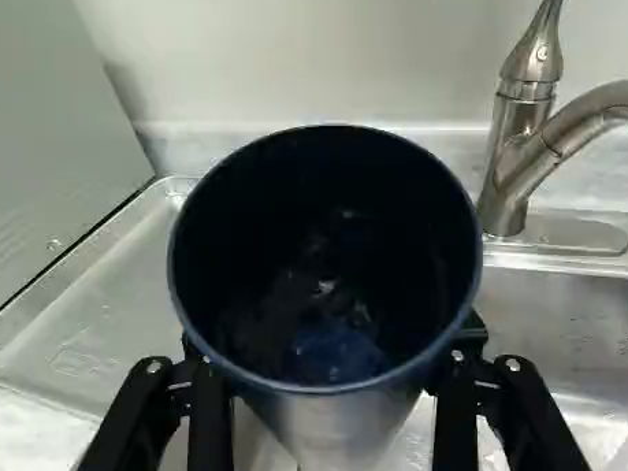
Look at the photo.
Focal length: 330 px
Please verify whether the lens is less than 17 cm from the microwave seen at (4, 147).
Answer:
nope
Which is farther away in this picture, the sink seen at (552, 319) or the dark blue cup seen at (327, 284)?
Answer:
sink
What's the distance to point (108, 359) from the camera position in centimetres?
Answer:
31.6
